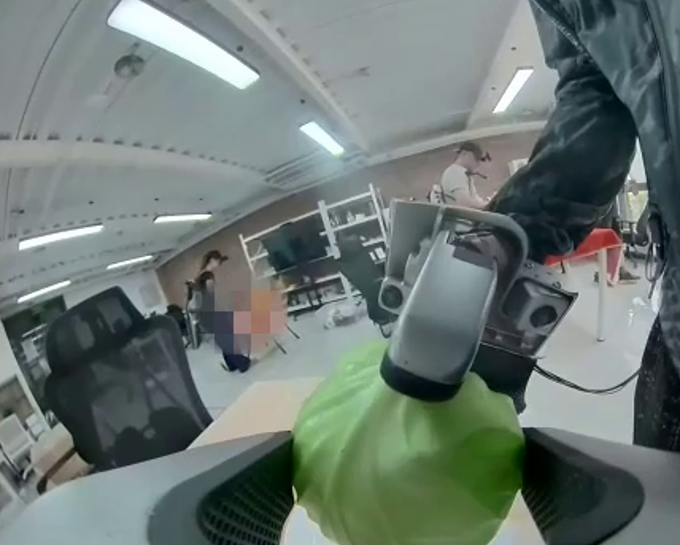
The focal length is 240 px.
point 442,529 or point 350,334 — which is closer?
point 442,529

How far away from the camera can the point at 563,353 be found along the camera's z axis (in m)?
1.15

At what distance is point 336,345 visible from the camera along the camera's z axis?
2809mm

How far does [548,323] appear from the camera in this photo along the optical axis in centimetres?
10.0

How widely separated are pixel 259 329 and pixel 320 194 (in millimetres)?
2971

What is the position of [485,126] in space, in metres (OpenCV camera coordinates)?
(2.538, -2.893, 3.690)

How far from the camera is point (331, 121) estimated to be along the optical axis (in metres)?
3.23

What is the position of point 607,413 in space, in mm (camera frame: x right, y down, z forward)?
(1362, 711, 603)

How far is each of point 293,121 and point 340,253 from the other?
2.24 metres

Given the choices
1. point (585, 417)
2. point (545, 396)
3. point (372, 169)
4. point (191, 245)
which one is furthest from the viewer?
point (191, 245)

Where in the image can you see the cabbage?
(410, 456)

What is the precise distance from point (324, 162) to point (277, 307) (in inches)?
113.10

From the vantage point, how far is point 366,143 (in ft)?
13.99

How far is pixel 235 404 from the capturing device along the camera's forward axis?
510mm

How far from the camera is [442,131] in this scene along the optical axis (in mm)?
4101

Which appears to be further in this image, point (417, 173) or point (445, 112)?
point (417, 173)

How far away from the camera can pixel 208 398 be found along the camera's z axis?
2.50 metres

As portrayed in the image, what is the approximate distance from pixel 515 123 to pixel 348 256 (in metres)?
4.38
